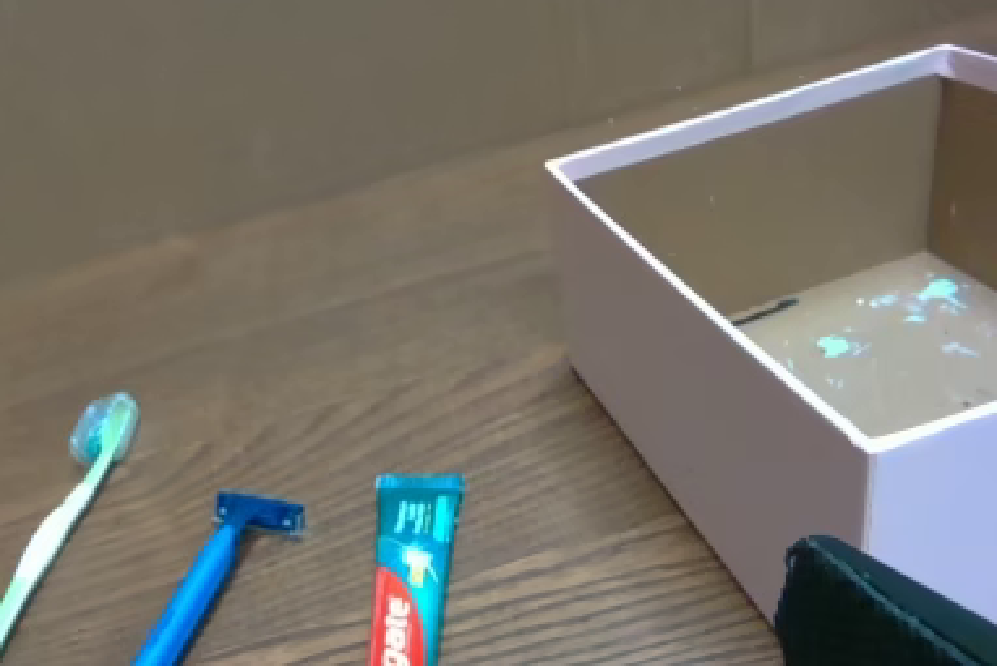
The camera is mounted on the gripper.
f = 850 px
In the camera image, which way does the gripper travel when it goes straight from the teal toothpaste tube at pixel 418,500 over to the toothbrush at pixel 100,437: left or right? left
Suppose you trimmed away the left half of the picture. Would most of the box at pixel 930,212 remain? yes
